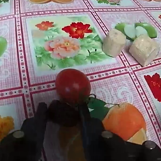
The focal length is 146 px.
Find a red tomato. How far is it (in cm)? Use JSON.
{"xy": [73, 87], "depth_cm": 11.6}
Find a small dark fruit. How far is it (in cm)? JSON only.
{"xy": [64, 116], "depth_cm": 11.1}
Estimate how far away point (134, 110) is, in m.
0.134
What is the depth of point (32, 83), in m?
0.143
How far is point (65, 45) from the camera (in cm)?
17.5
